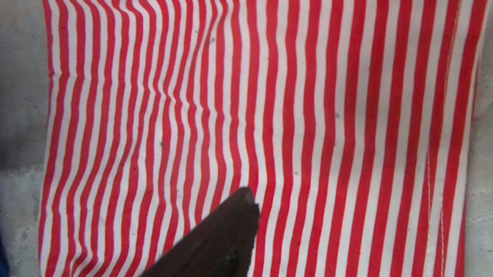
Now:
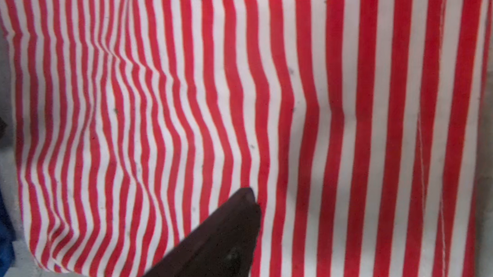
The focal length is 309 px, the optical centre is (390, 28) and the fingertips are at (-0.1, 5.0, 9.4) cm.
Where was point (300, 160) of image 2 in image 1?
[338, 183]
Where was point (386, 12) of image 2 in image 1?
[409, 77]
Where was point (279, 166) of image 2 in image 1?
[318, 188]
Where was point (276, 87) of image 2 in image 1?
[322, 127]
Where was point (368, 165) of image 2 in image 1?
[391, 185]
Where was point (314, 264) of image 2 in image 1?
[345, 264]
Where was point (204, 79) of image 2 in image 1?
[263, 119]
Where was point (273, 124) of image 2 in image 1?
[317, 155]
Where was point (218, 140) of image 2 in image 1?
[265, 168]
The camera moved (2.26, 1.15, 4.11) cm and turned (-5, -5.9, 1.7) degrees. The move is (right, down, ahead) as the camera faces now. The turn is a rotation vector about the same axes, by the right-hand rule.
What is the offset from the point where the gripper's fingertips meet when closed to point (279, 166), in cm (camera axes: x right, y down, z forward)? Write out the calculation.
Same point in image 1: (318, 188)
Lens distortion: small
Corrected for the turn = (318, 188) rotated by (5, 5.9, -1.7) degrees = (357, 154)
Disparity in x = 357 − 279 = 78 px
Pixels from centre = 357 − 390 = -33 px
Depth = (focal length × move right − pixels from centre × move ahead) / disparity = (309 × 2.26 − (-33) × 4.11) / 78 = (698.34 − (-135.63)) / 78 = 833.97 / 78 = 10.7 cm
Right of the camera ≈ -3.8 cm
Down from the camera ≈ 4.4 cm
From the fingertips = (right, down, depth) − fingertips = (-3.8, 4.4, 10.7) − (-0.1, 5.0, 9.4) = (-3.7, -0.6, 1.3) cm
Would the fingertips close on that exact spot? maybe
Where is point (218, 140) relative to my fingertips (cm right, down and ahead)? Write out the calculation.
Same point in image 1: (265, 168)
Lens distortion: small
Corrected for the turn = (265, 168) rotated by (5, 5.9, -1.7) degrees = (308, 135)
Disparity in x = 308 − 218 = 90 px
Pixels from centre = 308 − 390 = -82 px
Depth = (focal length × move right − pixels from centre × move ahead) / disparity = (309 × 2.26 − (-82) × 4.11) / 90 = (698.34 − (-337.02)) / 90 = 1035.36 / 90 = 11.5 cm
Right of the camera ≈ -6.3 cm
Down from the camera ≈ 3.9 cm
From the fingertips = (right, down, depth) − fingertips = (-6.3, 3.9, 11.5) − (-0.1, 5.0, 9.4) = (-6.2, -1.1, 2.1) cm
Would the fingertips close on that exact spot? no
